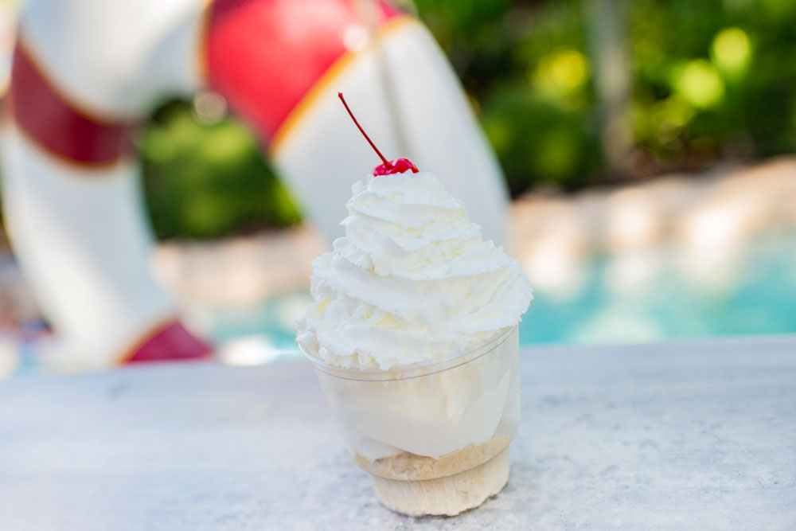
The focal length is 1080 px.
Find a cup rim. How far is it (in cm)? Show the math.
Position in the image: (411, 368)
Edges: (316, 368), (513, 333)
Span in pixels = √((513 - 316)² + (368 - 333)²) = 200 px
True span ≈ 8.3 cm
Distance from the camera = focal length × true span / span in pixels = 1080 × 8.3 / 200 = 44.8 cm
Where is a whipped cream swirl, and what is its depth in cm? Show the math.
Position in the image: (409, 280)
Edges: (298, 320), (503, 251)
Span in pixels = √((503 - 298)² + (320 - 251)²) = 216 px
True span ≈ 9.3 cm
Distance from the camera = focal length × true span / span in pixels = 1080 × 9.3 / 216 = 46.5 cm
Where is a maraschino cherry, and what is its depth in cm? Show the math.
Position in the image: (387, 164)
Edges: (337, 92), (400, 173)
Span in pixels = √((400 - 337)² + (173 - 92)²) = 103 px
True span ≈ 4.6 cm
Distance from the camera = focal length × true span / span in pixels = 1080 × 4.6 / 103 = 48.2 cm
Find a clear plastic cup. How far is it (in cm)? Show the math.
Position in the image: (431, 425)
Edges: (342, 433), (517, 417)
Span in pixels = √((517 - 342)² + (433 - 417)²) = 176 px
True span ≈ 7.6 cm
Distance from the camera = focal length × true span / span in pixels = 1080 × 7.6 / 176 = 46.6 cm
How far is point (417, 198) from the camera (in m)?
0.474
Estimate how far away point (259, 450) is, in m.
0.587
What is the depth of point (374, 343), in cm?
44.9
